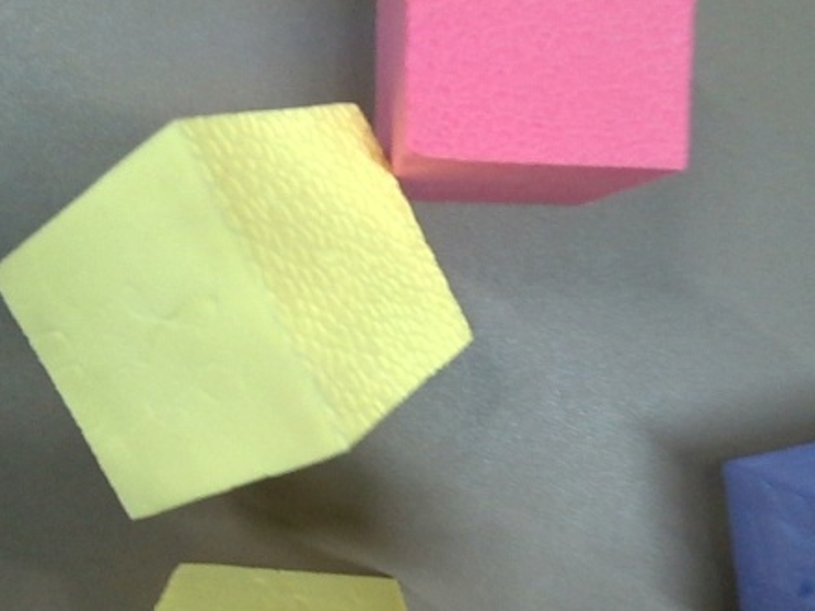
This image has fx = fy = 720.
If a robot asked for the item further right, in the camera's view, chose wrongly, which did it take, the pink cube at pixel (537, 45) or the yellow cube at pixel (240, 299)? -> the yellow cube
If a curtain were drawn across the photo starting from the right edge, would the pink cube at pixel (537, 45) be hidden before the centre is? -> yes
